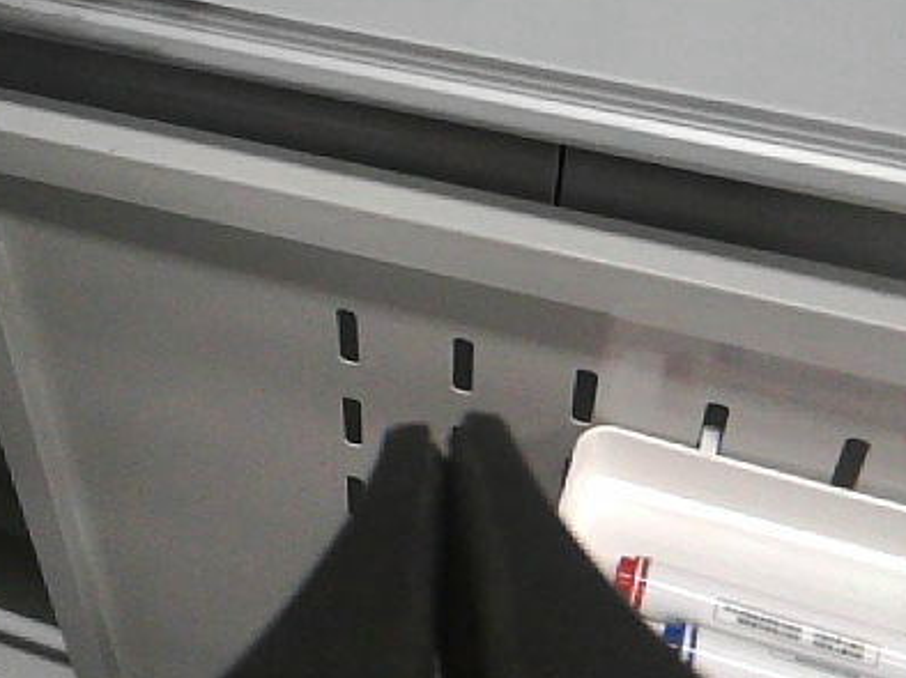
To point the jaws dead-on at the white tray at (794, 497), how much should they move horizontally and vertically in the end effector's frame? 107 mm right, 139 mm down.
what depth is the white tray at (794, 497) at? About 351 mm.
